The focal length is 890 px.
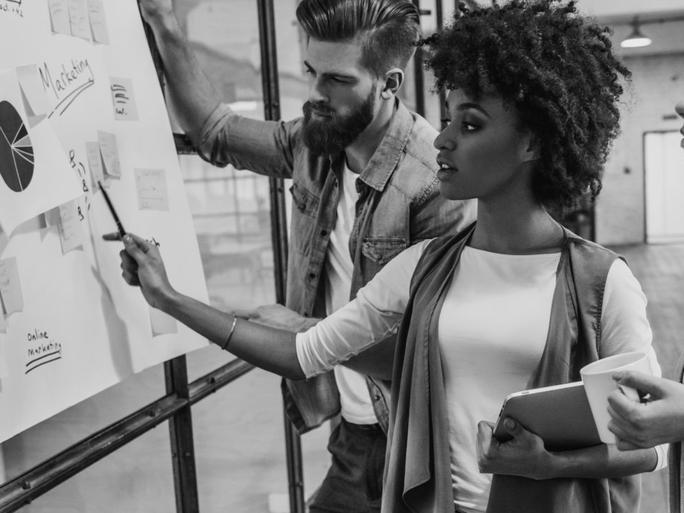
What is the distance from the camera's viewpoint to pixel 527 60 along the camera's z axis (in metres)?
1.51

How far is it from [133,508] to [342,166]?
1.25 meters

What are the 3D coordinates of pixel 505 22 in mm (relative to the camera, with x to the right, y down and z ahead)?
(287, -413, 1589)

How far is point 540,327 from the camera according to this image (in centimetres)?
143

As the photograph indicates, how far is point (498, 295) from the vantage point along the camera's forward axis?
149cm

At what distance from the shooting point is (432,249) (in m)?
1.60

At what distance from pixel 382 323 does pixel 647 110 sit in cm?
1498

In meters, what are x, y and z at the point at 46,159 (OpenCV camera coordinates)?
(-0.48, -0.16, 1.43)

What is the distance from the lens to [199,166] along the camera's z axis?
9.63 ft

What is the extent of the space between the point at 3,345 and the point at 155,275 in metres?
0.32

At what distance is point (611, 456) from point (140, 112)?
1060mm

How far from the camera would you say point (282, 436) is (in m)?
3.31

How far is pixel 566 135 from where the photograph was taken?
154 centimetres

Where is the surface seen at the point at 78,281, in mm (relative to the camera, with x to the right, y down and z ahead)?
(-451, 43, 1494)

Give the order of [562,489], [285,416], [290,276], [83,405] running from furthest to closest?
[285,416]
[290,276]
[83,405]
[562,489]

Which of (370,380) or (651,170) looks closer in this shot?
(370,380)

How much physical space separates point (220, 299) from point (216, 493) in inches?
28.3

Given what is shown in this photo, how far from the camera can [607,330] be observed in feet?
4.71

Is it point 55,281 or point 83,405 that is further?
point 83,405

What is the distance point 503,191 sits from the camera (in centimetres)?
154

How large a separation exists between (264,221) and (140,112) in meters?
1.56

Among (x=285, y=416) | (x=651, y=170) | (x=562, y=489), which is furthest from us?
(x=651, y=170)

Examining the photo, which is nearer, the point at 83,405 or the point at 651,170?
the point at 83,405
